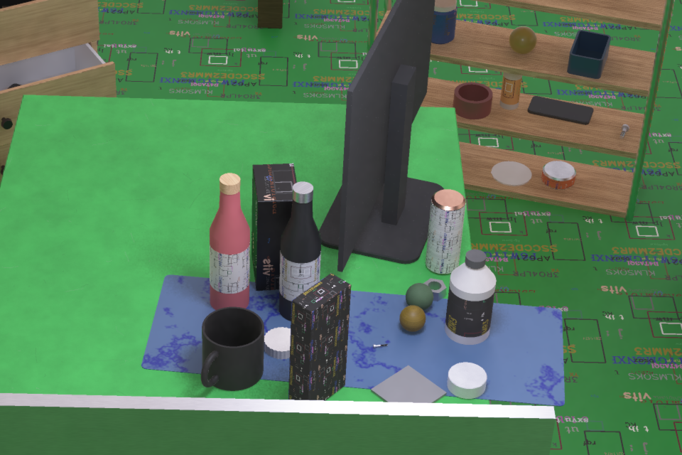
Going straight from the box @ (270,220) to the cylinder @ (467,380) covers 1.2 feet.
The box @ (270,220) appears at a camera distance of 8.2 feet.
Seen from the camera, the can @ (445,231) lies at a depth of 8.4 feet.
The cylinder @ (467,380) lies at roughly 7.9 feet from the camera.
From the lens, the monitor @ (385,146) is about 8.5 feet away.
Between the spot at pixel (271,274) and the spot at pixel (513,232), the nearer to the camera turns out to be the spot at pixel (271,274).
